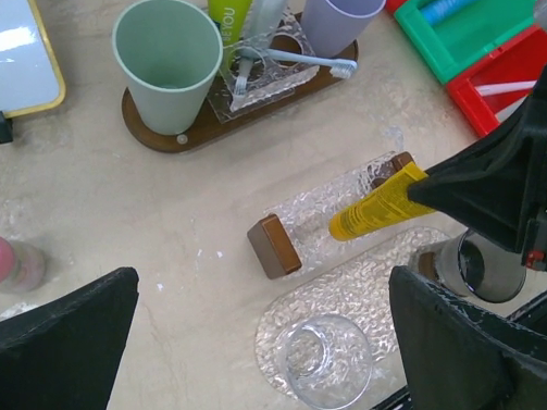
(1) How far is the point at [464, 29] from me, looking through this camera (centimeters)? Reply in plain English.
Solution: The depth is 62.6 centimetres.
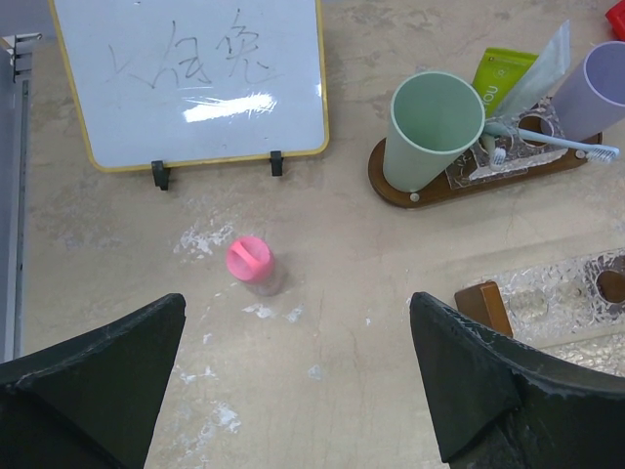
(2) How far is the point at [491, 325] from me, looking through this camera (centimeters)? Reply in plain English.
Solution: The depth is 37.8 centimetres.
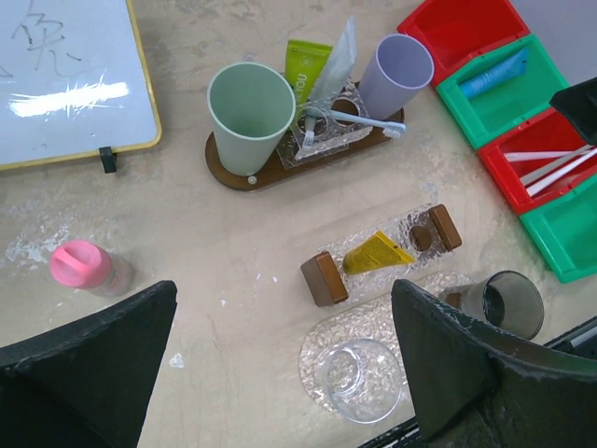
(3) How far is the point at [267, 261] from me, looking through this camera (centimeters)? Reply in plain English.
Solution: The depth is 47.8 centimetres.
